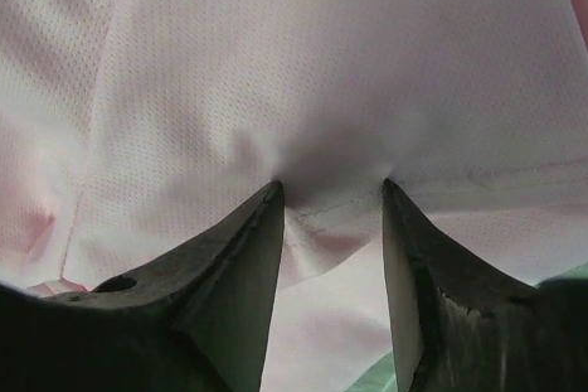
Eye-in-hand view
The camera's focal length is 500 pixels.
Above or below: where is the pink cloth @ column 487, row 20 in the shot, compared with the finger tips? above
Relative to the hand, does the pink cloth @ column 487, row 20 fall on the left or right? right
